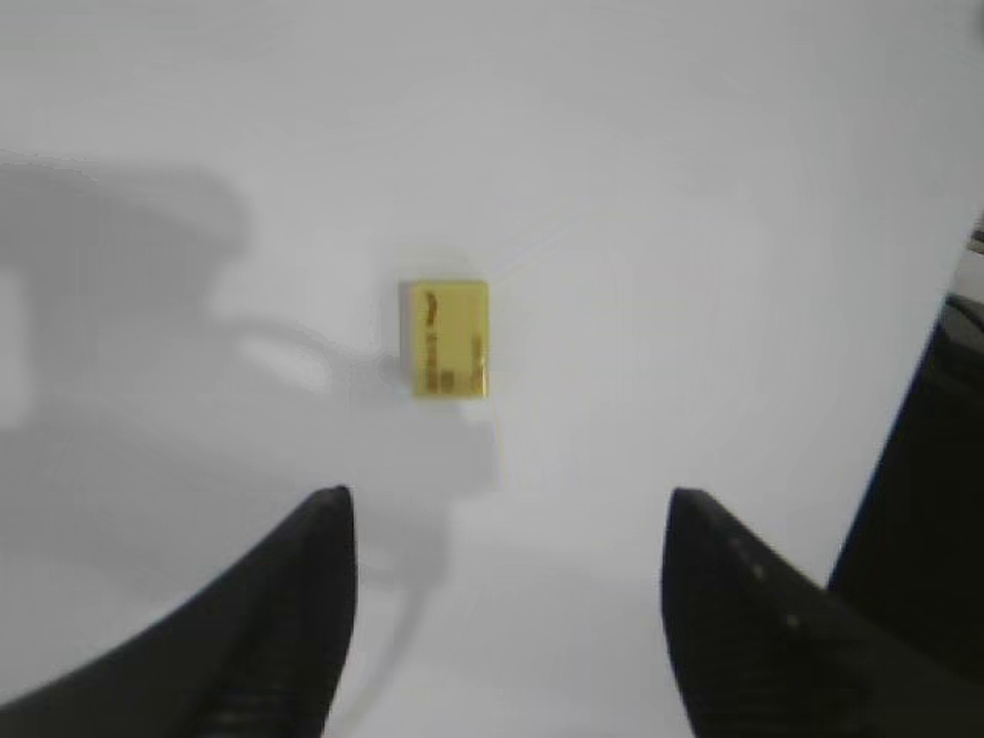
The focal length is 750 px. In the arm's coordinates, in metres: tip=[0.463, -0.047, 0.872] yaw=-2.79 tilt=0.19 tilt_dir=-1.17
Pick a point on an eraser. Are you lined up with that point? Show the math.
Eraser: at (448, 337)
Going straight down, the gripper lands at: (507, 402)
Offset right in the image ≈ -0.017 m
Offset up in the image ≈ 0.020 m
Image right, in the arm's axes = (cos(yaw), sin(yaw)) = (cos(-2.79), sin(-2.79)) = (-0.939, -0.344)
Image up, in the arm's axes = (-sin(yaw), cos(yaw)) = (0.344, -0.939)
Move = offset right × image right + offset up × image up = -0.017 × (-0.939, -0.344) + 0.020 × (0.344, -0.939) = (0.023, -0.013) m
Goal = tip + move = (0.463, -0.047) + (0.023, -0.013) = (0.486, -0.060) m
Distance to move = √(0.023² + (-0.013)²) = 0.026 m
Lined up (within 0.02 m)? 0.026 ≥ 0.02, so no
